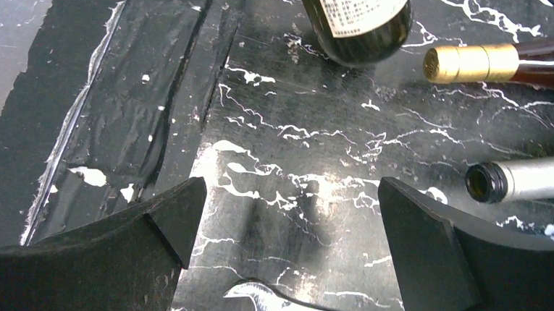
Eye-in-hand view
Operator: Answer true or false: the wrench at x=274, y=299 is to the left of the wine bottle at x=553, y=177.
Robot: true
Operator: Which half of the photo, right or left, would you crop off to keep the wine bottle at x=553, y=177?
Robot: left
